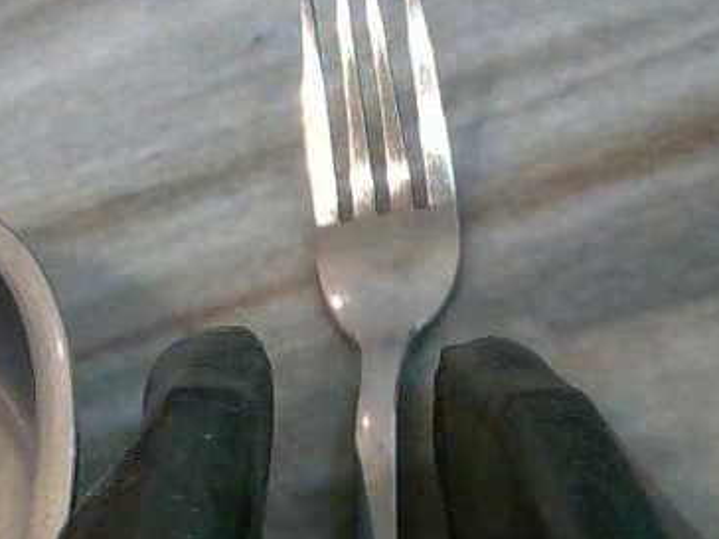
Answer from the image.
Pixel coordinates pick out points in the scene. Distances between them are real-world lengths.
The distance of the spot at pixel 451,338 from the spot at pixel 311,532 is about four centimetres.
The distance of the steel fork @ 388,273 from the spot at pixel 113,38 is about eleven centimetres.
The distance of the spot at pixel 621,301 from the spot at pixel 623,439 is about two centimetres.
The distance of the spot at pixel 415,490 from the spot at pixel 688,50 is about eight centimetres.
